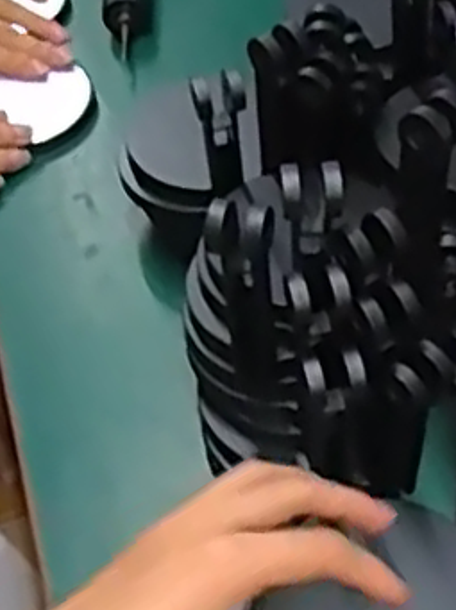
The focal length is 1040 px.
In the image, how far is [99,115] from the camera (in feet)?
2.27

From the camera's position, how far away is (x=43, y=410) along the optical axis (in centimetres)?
57.3

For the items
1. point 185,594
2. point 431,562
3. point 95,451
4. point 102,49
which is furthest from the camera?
point 102,49

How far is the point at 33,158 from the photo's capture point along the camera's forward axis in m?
0.66

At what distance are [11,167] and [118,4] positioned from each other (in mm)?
150

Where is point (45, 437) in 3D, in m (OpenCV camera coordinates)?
(-0.097, 0.070, 0.566)

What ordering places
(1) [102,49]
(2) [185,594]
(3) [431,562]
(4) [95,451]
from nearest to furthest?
1. (2) [185,594]
2. (3) [431,562]
3. (4) [95,451]
4. (1) [102,49]

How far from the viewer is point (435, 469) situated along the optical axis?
1.630 feet

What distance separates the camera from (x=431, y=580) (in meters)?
0.46

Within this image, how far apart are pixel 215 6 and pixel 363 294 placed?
0.42m

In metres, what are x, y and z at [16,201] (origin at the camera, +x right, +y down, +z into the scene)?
(-0.132, -0.065, 0.651)

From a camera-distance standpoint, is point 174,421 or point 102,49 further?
point 102,49

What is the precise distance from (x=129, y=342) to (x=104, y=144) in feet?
0.53

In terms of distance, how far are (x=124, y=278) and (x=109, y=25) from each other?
21.5cm

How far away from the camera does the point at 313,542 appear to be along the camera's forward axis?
36.8cm

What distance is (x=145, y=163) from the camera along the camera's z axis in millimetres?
581

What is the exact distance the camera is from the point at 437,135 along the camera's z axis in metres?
0.40

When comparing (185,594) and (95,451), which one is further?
(95,451)

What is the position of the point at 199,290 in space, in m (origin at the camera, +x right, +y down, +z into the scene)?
(-0.014, -0.007, 0.495)

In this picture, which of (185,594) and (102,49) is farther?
(102,49)

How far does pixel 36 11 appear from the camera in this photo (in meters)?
0.73

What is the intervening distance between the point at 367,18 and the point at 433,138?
28.3cm
